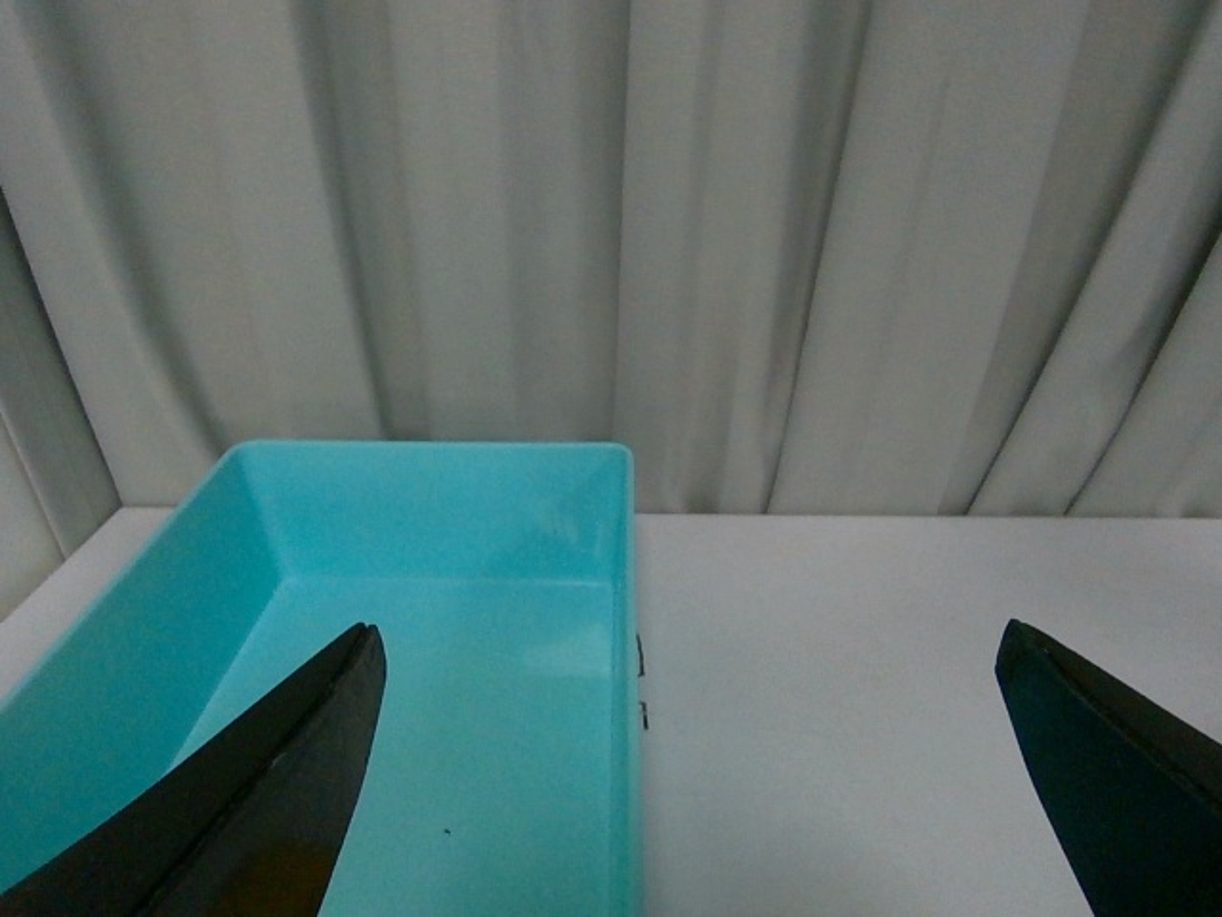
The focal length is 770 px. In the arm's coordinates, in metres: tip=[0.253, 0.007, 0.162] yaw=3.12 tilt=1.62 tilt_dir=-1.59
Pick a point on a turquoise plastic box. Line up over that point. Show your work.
Turquoise plastic box: pixel (485, 554)
Where the gripper would land: below the image
Offset right in the image ≈ -0.085 m
Offset up in the image ≈ 0.337 m
Image right, in the arm's axes = (cos(yaw), sin(yaw)) = (cos(3.12), sin(3.12)) = (-1.000, 0.022)
Image up, in the arm's axes = (-sin(yaw), cos(yaw)) = (-0.022, -1.000)
Move = offset right × image right + offset up × image up = -0.085 × (-1.000, 0.022) + 0.337 × (-0.022, -1.000) = (0.078, -0.339) m
New position = tip + move = (0.253, 0.007) + (0.078, -0.339) = (0.331, -0.332) m
Length of the move = √(0.078² + (-0.339)²) = 0.348 m
Lined up to begin with (within 0.02 m)? 0.348 ≥ 0.02, so no
